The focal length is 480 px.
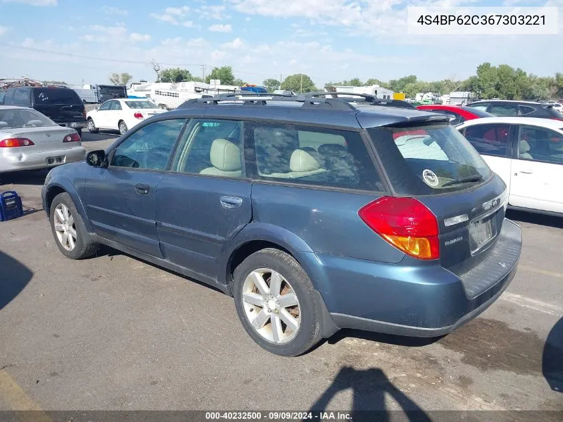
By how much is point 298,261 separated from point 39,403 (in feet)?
6.00

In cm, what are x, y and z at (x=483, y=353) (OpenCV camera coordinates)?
(149, 105, 350)

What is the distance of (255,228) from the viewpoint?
132 inches

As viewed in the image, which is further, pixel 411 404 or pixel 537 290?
pixel 537 290

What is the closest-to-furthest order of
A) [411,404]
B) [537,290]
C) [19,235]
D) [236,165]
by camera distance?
[411,404]
[236,165]
[537,290]
[19,235]

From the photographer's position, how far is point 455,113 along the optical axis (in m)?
11.0

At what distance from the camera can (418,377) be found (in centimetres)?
320

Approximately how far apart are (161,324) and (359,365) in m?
1.65

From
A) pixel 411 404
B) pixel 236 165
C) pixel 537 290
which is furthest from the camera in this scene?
pixel 537 290

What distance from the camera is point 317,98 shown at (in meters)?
3.76

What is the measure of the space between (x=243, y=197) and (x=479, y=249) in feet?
5.52

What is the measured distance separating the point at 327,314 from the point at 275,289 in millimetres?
433

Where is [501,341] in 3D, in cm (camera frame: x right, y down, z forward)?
(170, 100, 368)

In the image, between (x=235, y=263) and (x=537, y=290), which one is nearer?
(x=235, y=263)

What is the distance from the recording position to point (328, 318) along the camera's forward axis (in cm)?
314

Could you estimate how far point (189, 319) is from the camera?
400cm

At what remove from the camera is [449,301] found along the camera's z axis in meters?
2.81

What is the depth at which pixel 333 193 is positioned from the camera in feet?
10.1

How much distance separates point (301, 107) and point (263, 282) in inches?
51.6

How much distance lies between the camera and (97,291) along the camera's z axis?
14.9 feet

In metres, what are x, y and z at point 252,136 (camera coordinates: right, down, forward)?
(-0.22, -0.57, 3.63)

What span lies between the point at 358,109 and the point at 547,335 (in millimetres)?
2341

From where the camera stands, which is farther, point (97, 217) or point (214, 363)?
point (97, 217)
